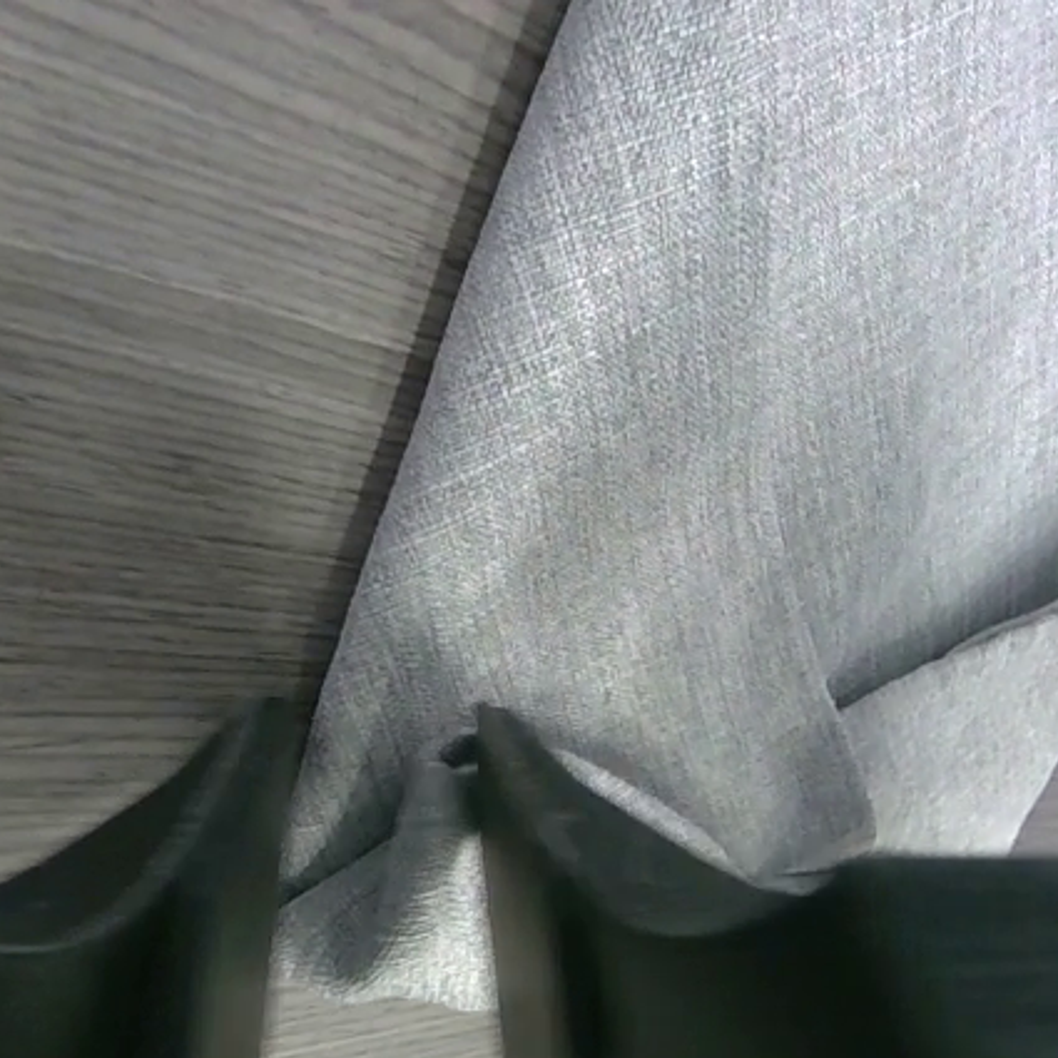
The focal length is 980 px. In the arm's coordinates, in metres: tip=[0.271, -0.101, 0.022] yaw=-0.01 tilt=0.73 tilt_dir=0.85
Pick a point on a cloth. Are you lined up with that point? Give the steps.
Cloth: pixel (792, 499)
Spot straight below the gripper: (363, 710)
Offset right in the image ≈ 0.096 m
Offset up in the image ≈ 0.022 m
Image right, in the arm's axes = (cos(yaw), sin(yaw)) = (cos(-0.01), sin(-0.01)) = (1.000, -0.010)
Image up, in the arm's axes = (-sin(yaw), cos(yaw)) = (0.010, 1.000)
Move = offset right · image right + offset up · image up = 0.096 · (1.000, -0.010) + 0.022 · (0.010, 1.000) = (0.096, 0.021) m
Goal = tip + move = (0.271, -0.101) + (0.096, 0.021) = (0.367, -0.080) m
Length of the move = √(0.096² + 0.021²) = 0.098 m
Lined up (within 0.02 m)? 0.098 ≥ 0.02, so no
